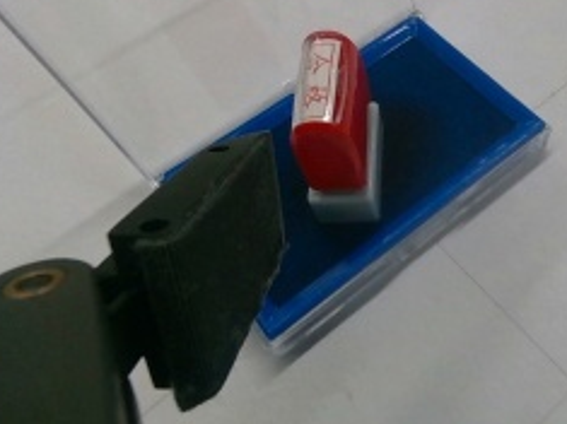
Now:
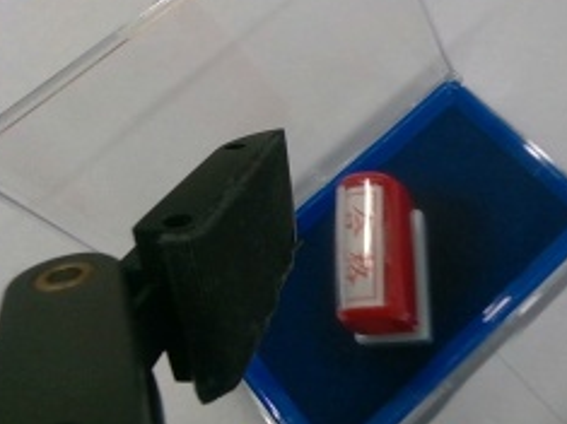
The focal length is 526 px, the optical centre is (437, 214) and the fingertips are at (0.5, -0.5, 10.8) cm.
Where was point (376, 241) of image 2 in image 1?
[331, 77]
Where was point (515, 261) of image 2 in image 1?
[458, 156]
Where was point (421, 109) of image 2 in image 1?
[387, 38]
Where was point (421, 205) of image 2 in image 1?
[378, 100]
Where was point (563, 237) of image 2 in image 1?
[502, 140]
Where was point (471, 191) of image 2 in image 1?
[425, 101]
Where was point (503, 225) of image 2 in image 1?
[450, 128]
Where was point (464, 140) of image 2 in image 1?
[423, 63]
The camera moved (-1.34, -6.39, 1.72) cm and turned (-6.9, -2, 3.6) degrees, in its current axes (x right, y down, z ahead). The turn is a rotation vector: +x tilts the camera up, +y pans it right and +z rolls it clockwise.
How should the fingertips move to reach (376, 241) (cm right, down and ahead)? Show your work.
Same point in image 1: (331, 77)
Lens distortion: small
Corrected for the turn = (331, 77) rotated by (6.9, 2, -3.6) degrees = (336, 15)
Shift in y = 15 - 241 = -226 px
Pixels from centre = 15 - 214 = -199 px
Depth = (focal length * move down - pixels from centre * move ahead) / shift = (526 * (-6.39) - (-199) * 1.72) / (-226) = (-3361.14 - (-342.28)) / (-226) = -3018.86 / (-226) = 13.4 cm
Right of the camera = (x - centre x) * depth / focal length = (376 - 437) * 13.4 / 526 = -1.6 cm
Down from the camera = (y - centre y) * depth / focal length = (241 - 214) * 13.4 / 526 = 0.7 cm
From the fingertips = (right, down, depth) - fingertips = (-1.6, 0.7, 13.4) - (0.5, -0.5, 10.8) = (-2.1, 1.2, 2.6) cm
Would closing now pinch that exact spot? no
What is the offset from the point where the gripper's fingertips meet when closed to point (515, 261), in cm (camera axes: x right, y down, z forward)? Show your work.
Same point in image 1: (458, 156)
Lens distortion: small
Corrected for the turn = (458, 156) rotated by (6.9, 2, -3.6) degrees = (471, 89)
Shift in y = 89 - 261 = -172 px
Pixels from centre = 89 - 214 = -125 px
Depth = (focal length * move down - pixels from centre * move ahead) / shift = (526 * (-6.39) - (-125) * 1.72) / (-172) = (-3361.14 - (-215)) / (-172) = -3146.14 / (-172) = 18.3 cm
Right of the camera = (x - centre x) * depth / focal length = (515 - 437) * 18.3 / 526 = 2.7 cm
Down from the camera = (y - centre y) * depth / focal length = (261 - 214) * 18.3 / 526 = 1.6 cm
From the fingertips = (right, down, depth) - fingertips = (2.7, 1.6, 18.3) - (0.5, -0.5, 10.8) = (2.2, 2.1, 7.5) cm
Would closing now pinch that exact spot? no
